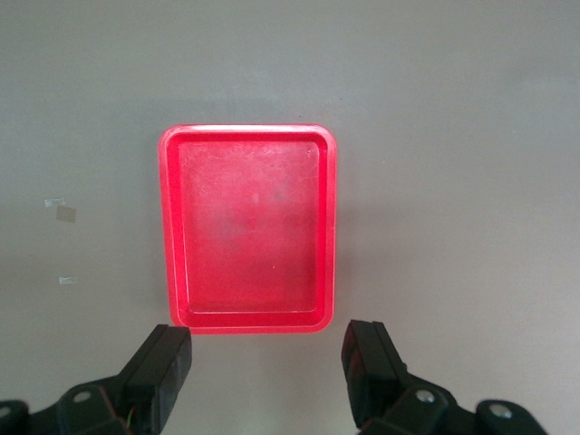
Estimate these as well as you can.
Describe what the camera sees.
A shallow red tray with rounded corners sits empty on a plain grey surface. Two black gripper fingers reach in from the bottom edge of the view. A few small pale pieces that look like tape are stuck to the surface on the left.
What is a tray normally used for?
It is used for holding or carrying items together.
Camera distance of the spot at <395, 32>? (Unit: centimeters)
51.7cm
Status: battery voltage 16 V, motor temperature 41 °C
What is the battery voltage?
16 V
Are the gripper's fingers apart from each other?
Yes, they're apart.
